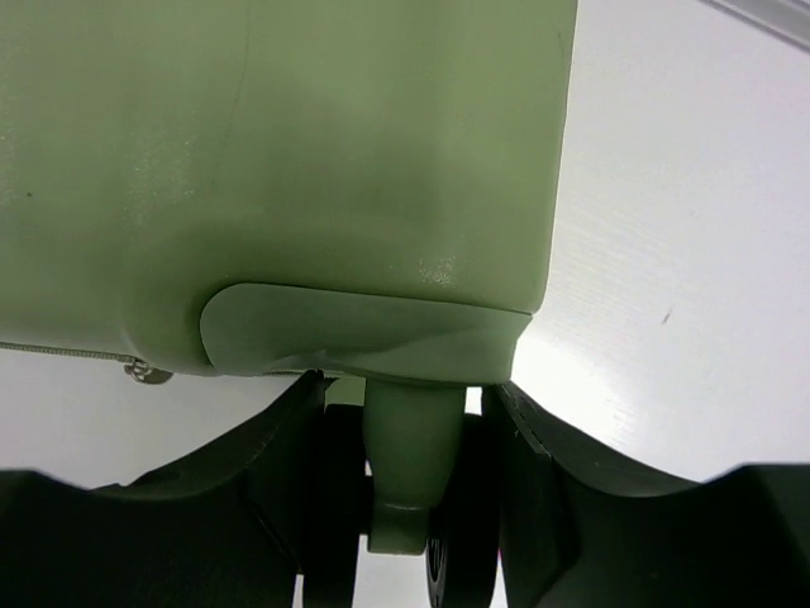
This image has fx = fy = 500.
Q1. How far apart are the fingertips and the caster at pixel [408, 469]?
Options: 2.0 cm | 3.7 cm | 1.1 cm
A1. 3.7 cm

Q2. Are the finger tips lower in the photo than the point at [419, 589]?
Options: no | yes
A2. no

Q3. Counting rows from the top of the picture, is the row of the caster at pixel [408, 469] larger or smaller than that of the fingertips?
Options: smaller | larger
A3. larger

